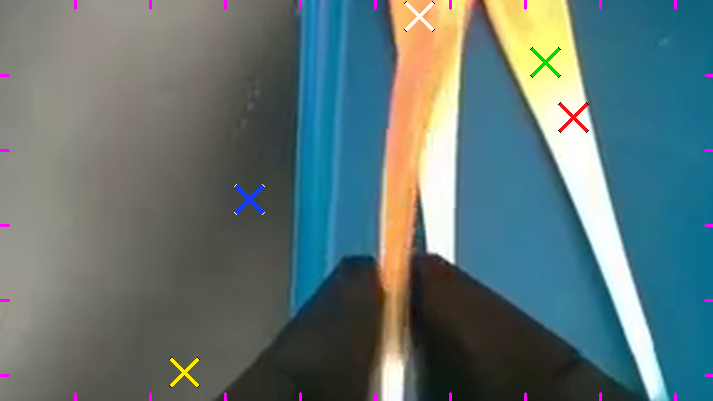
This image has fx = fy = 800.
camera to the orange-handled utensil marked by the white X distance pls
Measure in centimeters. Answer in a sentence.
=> The camera sees the orange-handled utensil marked by the white X at a depth of 16.4 cm.
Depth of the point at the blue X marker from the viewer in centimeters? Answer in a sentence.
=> Relative to the camera, the point at the blue X marker sits at a depth of 18.6 cm.
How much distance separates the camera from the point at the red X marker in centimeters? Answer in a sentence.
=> The distance between the lens and the point at the red X marker is 18.4 cm.
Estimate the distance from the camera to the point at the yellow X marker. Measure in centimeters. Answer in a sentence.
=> The camera depth at the point at the yellow X marker is 19.4 cm.
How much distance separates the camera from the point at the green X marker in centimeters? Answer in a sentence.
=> From where the picture was taken, the point at the green X marker is about 17.9 cm away.
